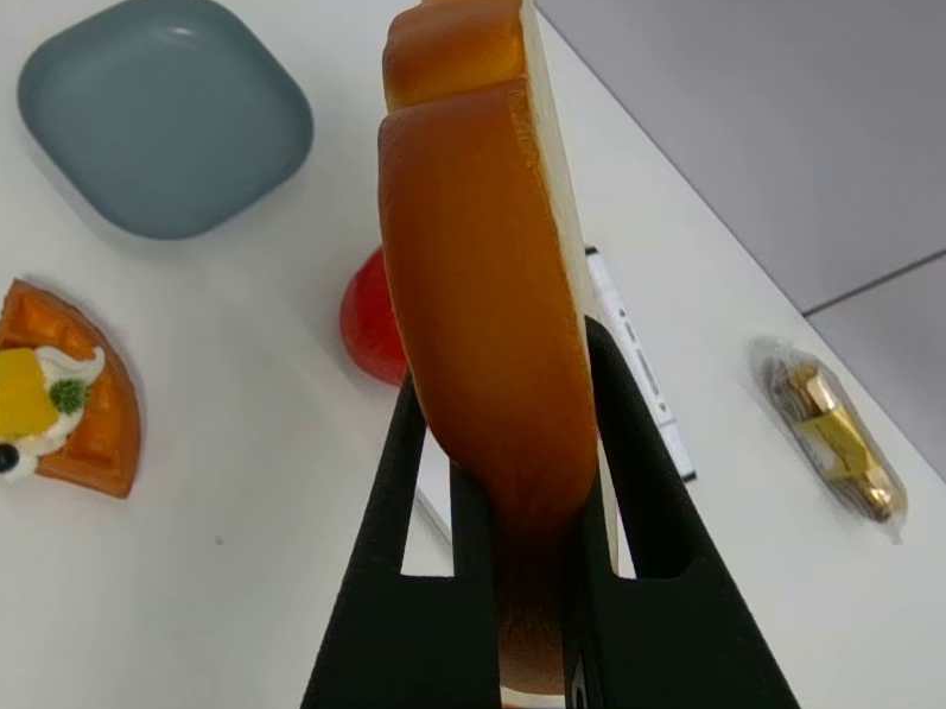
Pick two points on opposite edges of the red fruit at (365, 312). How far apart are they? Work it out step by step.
Actual span ≈ 5.6 cm
Edges: (357, 272), (380, 379)
Span in the image = √((380 - 357)² + (379 - 272)²) = 109 px
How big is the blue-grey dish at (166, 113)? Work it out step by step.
Actual span ≈ 12.8 cm
Edges: (92, 17), (242, 208)
Span in the image = √((242 - 92)² + (208 - 17)²) = 243 px
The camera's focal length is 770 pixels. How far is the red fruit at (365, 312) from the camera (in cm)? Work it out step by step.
Distance = focal length × actual span / span in the image = 770 × 5.6 / 109 = 39.6 cm
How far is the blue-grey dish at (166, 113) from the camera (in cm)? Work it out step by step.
Distance = focal length × actual span / span in the image = 770 × 12.8 / 243 = 40.6 cm
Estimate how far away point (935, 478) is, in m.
0.527
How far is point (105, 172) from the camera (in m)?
0.408
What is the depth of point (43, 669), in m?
0.344
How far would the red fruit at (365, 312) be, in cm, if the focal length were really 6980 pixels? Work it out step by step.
Distance = focal length × actual span / span in the image = 6980 × 5.6 / 109 = 358.6 cm
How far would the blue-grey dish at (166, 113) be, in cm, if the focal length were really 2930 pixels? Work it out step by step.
Distance = focal length × actual span / span in the image = 2930 × 12.8 / 243 = 154.3 cm
